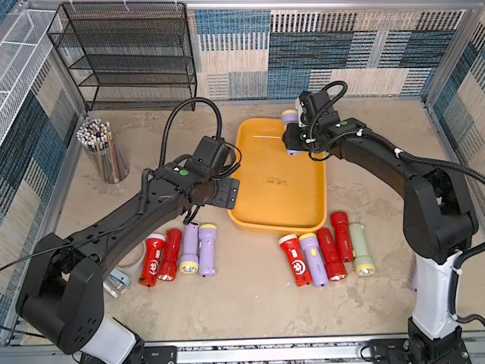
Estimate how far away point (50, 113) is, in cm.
107.2
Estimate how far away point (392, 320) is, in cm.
80.7
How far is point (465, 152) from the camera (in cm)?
108.1
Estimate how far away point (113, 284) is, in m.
0.841
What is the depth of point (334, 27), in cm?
106.0
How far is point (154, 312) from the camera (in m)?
0.820
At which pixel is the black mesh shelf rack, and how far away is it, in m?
(123, 57), 1.114 m
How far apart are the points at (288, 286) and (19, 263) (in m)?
0.675
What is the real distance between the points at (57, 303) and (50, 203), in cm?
68.3
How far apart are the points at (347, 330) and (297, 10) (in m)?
0.812
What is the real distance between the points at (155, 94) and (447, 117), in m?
0.968
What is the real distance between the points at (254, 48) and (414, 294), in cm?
77.6
